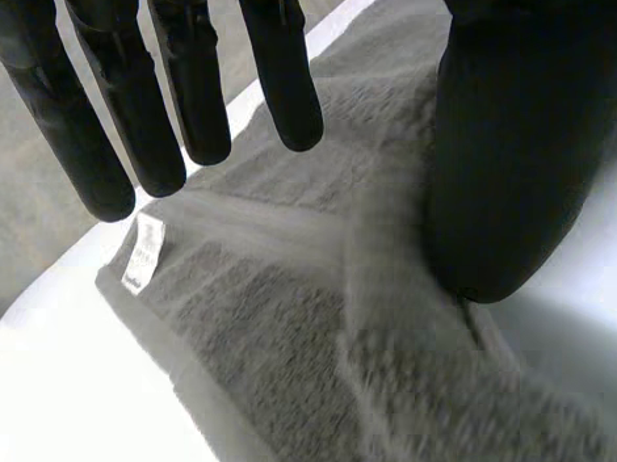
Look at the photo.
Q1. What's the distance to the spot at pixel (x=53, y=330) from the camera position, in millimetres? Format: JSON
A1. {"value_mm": 424}

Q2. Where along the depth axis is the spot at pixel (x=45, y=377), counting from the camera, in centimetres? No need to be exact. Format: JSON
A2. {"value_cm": 36}

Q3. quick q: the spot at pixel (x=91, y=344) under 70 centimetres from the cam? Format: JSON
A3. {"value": true}

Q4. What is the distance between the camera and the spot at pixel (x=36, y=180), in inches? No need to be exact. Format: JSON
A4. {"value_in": 23}

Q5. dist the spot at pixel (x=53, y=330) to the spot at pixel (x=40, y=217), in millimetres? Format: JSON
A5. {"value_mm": 228}

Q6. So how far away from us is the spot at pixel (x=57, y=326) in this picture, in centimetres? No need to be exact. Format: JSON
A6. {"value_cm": 43}

